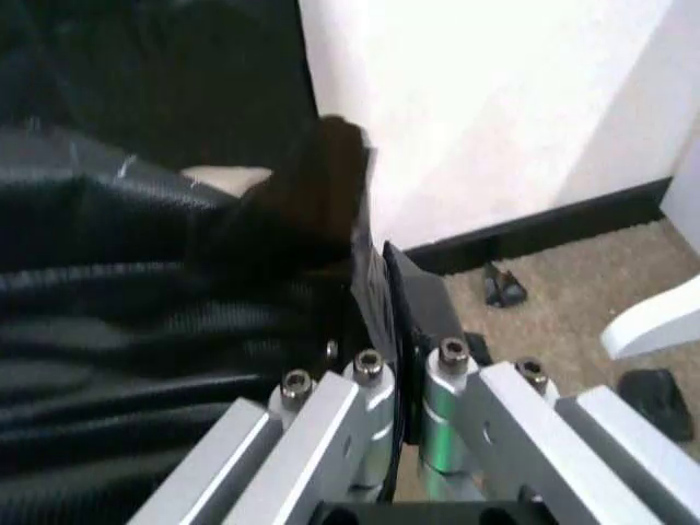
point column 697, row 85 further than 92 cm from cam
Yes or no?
No

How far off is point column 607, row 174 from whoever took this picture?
Around 43.0 cm

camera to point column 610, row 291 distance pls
Around 44.4 cm

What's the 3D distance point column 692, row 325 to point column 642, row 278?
Around 7.9 cm

